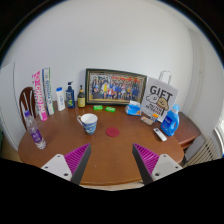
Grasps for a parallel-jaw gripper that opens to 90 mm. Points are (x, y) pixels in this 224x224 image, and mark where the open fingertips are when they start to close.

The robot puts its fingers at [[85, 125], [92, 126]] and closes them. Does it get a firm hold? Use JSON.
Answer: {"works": false, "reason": "too_narrow"}

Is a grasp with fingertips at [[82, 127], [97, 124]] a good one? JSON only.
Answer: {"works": true}

